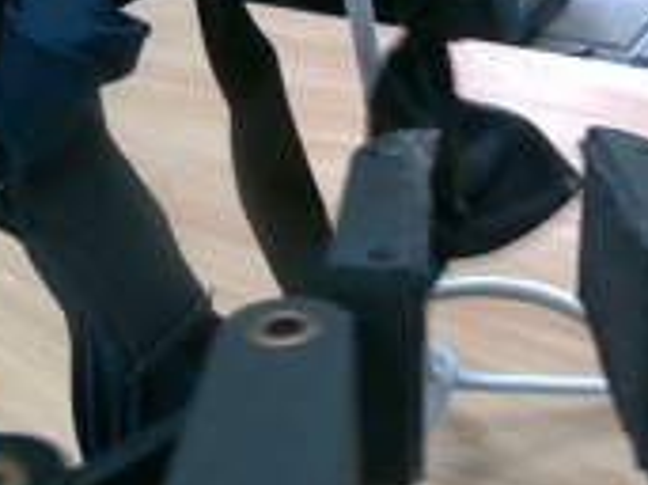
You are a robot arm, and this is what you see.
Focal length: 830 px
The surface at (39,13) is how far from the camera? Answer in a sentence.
Along the camera's viewing axis, the surface at (39,13) is 11.3 cm out.
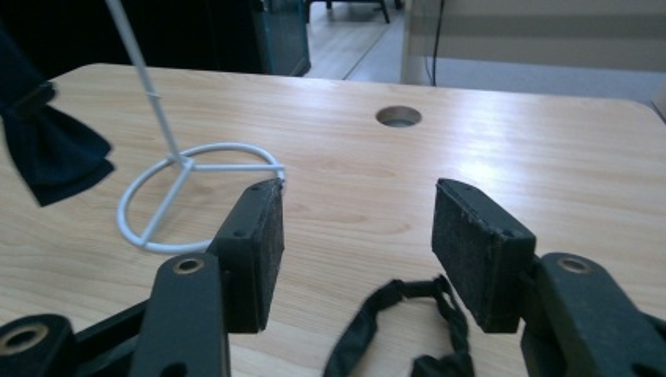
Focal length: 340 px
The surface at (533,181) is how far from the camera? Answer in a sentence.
Along the camera's viewing axis, the surface at (533,181) is 27.8 cm out.
